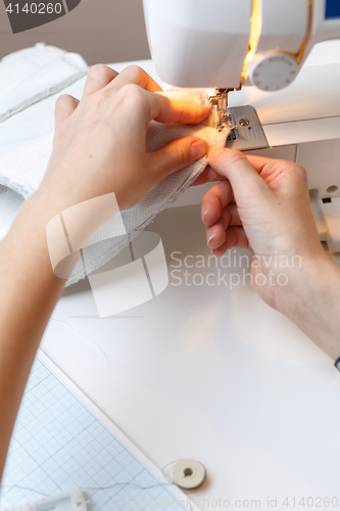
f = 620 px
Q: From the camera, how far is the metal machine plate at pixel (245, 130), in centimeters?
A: about 53.0cm
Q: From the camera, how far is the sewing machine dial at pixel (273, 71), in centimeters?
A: about 44.6cm
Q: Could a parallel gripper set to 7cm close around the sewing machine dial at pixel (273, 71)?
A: yes
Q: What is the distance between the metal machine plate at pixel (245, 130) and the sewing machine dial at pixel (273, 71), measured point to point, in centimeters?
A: about 8.8cm
